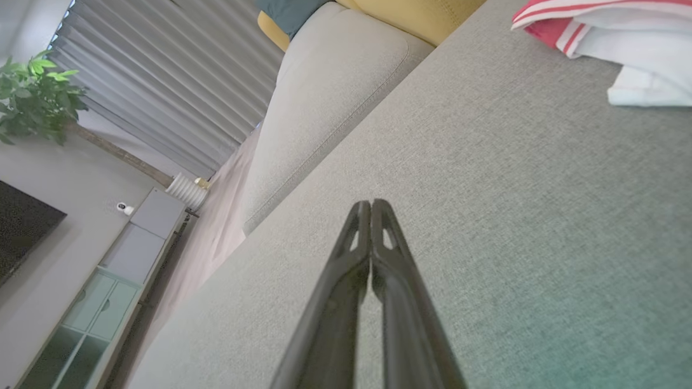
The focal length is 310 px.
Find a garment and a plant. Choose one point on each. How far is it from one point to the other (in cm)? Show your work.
Garment: pixel (654, 1), depth ≈ 12.6 cm
Plant: pixel (30, 96), depth ≈ 247.1 cm
Gap across the image ≈ 300.5 cm
Depth gap = 247.1 - 12.6 = 234.5 cm
Straight-line distance = sqrt(gap across the image^2 + depth gap^2) = sqrt(300.5^2 + 234.5^2) = 381.2 cm
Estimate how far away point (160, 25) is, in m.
3.14
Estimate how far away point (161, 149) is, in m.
3.77
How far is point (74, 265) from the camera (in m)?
2.30
